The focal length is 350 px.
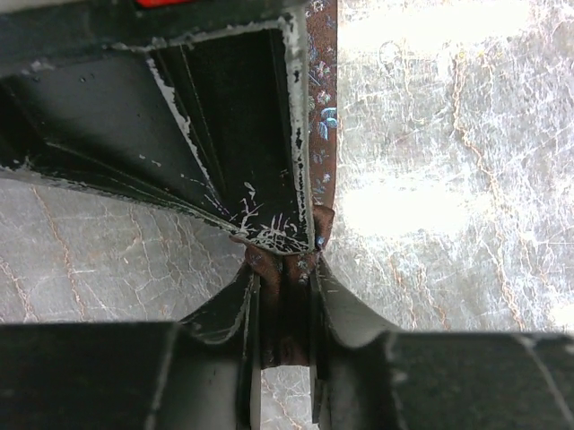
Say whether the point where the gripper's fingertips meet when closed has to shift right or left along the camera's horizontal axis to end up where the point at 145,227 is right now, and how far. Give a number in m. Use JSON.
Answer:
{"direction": "left", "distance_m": 0.061}

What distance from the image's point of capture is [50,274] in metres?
0.156

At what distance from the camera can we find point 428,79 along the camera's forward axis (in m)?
0.131

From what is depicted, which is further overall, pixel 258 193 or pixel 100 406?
pixel 258 193

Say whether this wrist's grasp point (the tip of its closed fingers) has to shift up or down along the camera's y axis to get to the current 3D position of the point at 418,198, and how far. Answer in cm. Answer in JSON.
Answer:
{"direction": "up", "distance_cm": 2.6}

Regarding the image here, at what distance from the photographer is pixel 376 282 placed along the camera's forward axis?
156 mm

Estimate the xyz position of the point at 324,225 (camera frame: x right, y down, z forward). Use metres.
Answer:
(0.011, 0.003, 0.121)

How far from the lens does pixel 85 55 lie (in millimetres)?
45

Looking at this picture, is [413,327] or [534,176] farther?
[413,327]

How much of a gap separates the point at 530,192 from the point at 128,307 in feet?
0.596

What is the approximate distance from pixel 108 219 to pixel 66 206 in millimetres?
18

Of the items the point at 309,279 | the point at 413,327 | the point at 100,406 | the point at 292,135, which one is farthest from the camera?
the point at 413,327

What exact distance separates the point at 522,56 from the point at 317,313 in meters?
0.121

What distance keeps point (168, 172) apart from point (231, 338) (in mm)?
44

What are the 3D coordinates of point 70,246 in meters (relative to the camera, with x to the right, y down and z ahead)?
(-0.097, 0.013, 0.152)

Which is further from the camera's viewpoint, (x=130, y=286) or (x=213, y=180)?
(x=130, y=286)

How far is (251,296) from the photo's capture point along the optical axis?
9.7cm

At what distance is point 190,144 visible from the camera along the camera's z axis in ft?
0.241

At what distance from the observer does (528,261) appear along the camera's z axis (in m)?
0.152

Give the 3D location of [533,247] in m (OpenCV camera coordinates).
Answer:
(0.104, 0.013, 0.150)

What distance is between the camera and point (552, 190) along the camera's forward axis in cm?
14.3

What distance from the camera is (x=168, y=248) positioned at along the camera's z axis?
152 millimetres

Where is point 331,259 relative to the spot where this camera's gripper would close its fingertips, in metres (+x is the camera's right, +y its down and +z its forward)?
(0.019, 0.000, 0.004)

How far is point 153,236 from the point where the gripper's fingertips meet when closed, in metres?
0.058

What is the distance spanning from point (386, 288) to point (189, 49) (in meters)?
0.128

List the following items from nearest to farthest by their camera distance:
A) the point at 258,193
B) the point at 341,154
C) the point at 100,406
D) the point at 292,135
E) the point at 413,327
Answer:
the point at 100,406, the point at 292,135, the point at 258,193, the point at 341,154, the point at 413,327

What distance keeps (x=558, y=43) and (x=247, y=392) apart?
155 mm
